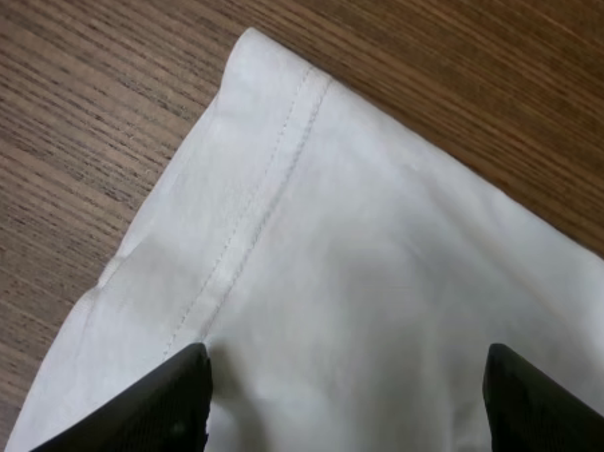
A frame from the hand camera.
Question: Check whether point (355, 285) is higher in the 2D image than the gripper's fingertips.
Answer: yes

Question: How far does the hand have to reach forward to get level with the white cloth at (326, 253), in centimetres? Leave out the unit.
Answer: 2.7

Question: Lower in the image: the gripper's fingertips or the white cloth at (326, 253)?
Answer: the gripper's fingertips

